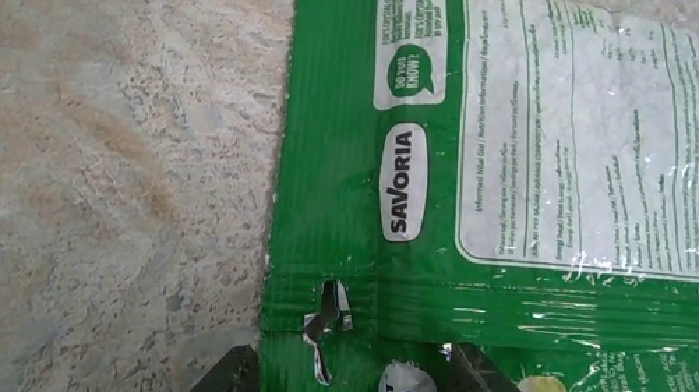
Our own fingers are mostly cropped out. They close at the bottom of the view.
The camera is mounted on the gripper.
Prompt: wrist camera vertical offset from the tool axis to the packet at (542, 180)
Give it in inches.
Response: Nudge it 1.1 inches up.

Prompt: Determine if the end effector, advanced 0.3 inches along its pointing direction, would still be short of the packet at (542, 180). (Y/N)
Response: Y

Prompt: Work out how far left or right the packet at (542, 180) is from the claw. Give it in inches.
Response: Estimate: 1.4 inches to the right.

